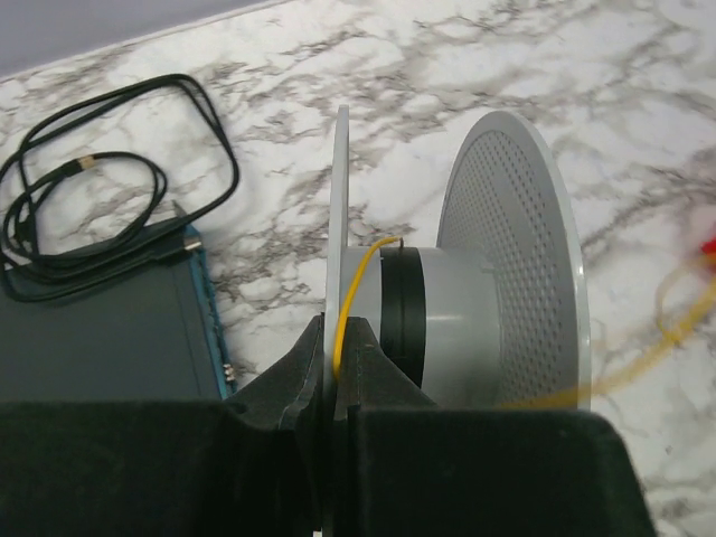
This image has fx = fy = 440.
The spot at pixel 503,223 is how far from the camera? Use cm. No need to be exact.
16 centimeters
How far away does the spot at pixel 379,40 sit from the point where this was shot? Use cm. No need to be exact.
51 centimeters
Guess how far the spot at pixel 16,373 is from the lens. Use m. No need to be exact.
0.37 meters
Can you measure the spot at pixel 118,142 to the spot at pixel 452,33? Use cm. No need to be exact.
40 centimeters
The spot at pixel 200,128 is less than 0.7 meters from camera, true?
yep
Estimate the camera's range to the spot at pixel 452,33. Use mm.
513 millimeters
